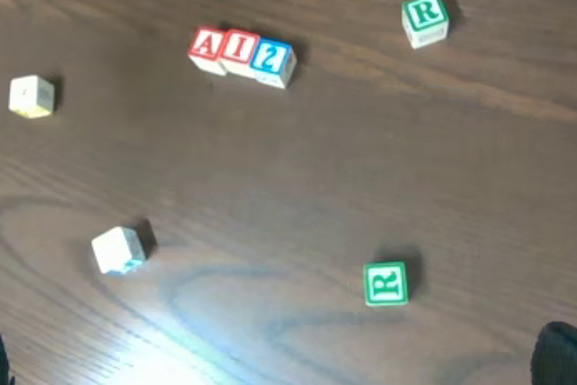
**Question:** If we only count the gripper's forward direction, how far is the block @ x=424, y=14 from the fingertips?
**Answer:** 38.3cm

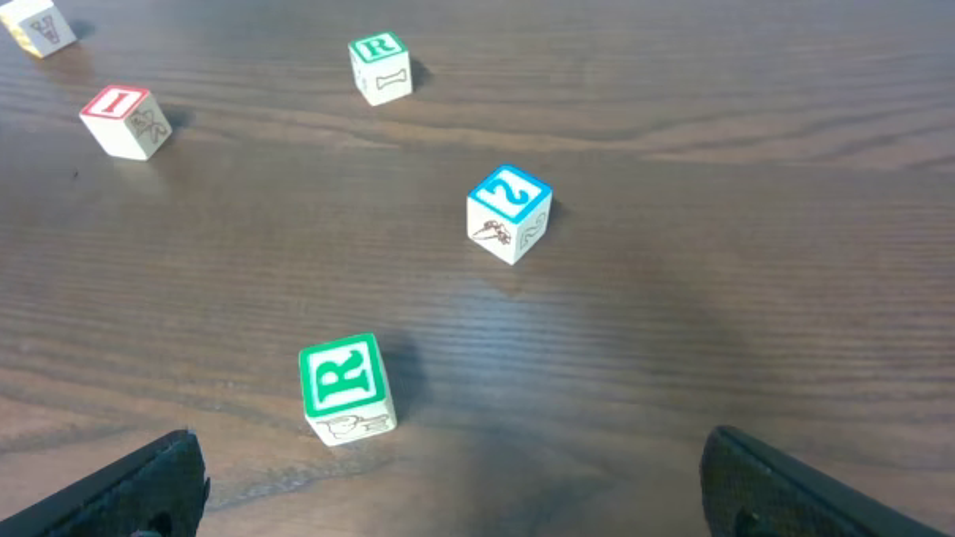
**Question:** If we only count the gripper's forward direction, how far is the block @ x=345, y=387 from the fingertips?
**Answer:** 8.2cm

